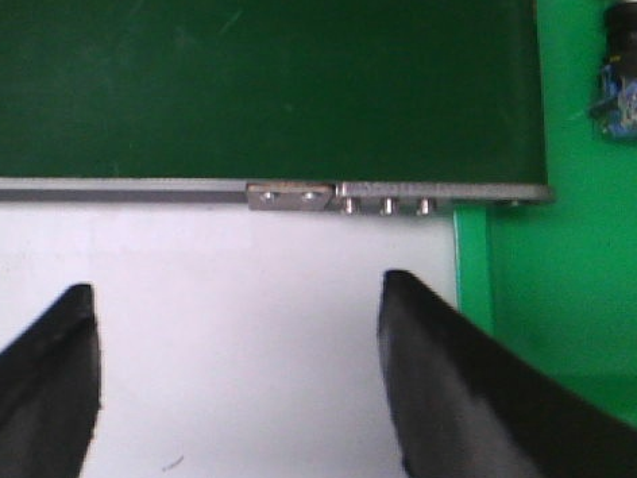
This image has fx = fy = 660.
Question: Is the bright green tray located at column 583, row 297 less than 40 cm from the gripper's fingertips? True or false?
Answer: True

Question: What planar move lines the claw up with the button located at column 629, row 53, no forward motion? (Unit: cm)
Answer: Right: 16.6 cm / up: 0.9 cm

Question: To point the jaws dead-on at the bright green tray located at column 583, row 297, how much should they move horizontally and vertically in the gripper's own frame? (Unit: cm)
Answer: Right: 14.0 cm / down: 8.2 cm

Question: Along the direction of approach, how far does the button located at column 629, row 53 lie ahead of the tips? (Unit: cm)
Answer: About 17.9 cm

